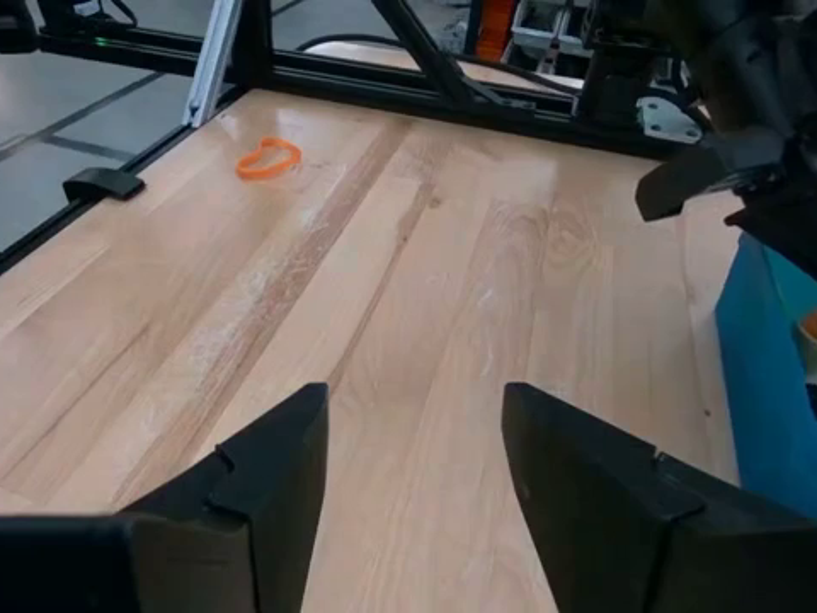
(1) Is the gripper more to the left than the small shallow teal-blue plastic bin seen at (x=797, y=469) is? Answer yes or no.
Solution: yes
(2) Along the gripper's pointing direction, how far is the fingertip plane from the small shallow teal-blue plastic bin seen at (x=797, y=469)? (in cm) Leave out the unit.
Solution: 8.6
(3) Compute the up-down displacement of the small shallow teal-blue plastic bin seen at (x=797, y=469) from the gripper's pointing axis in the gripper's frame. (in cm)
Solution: down 8.0
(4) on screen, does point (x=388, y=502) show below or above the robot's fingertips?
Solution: below
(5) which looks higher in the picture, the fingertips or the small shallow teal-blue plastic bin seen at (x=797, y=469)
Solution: the fingertips
